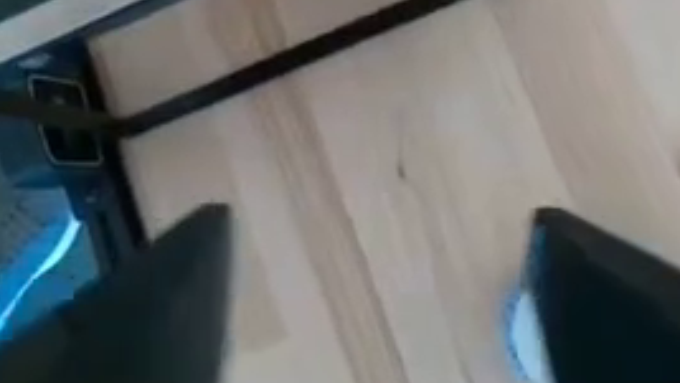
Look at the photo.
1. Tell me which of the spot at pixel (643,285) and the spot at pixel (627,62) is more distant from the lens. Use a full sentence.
Looking at the spot at pixel (643,285) and the spot at pixel (627,62), the one further back is the spot at pixel (627,62).
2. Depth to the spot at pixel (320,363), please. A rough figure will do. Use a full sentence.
The depth of the spot at pixel (320,363) is 39 cm.
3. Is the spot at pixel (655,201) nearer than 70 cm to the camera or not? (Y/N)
Y.
